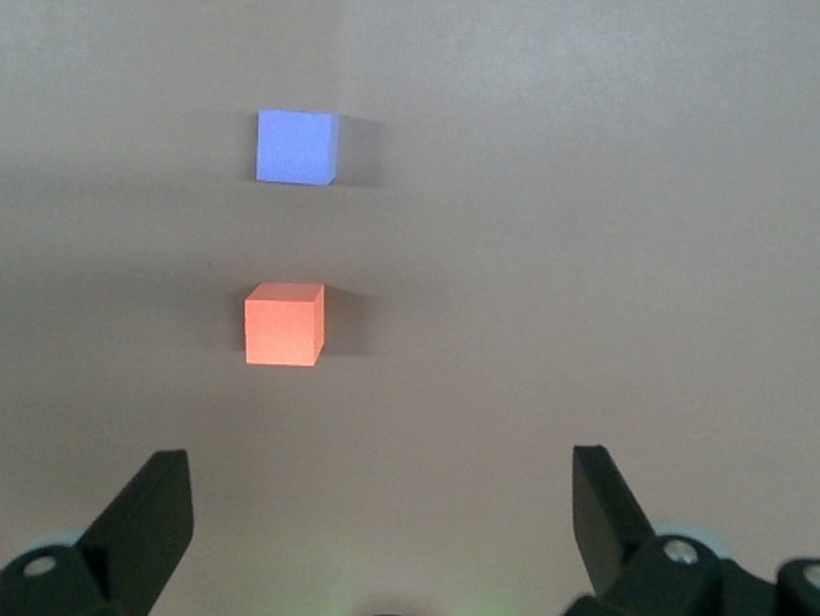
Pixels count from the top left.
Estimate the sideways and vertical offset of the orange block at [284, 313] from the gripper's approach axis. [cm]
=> Left by 11.1 cm, down by 6.9 cm
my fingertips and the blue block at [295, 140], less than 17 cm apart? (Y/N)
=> N
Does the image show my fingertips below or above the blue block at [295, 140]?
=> Below
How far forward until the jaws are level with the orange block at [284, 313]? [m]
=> 0.413 m
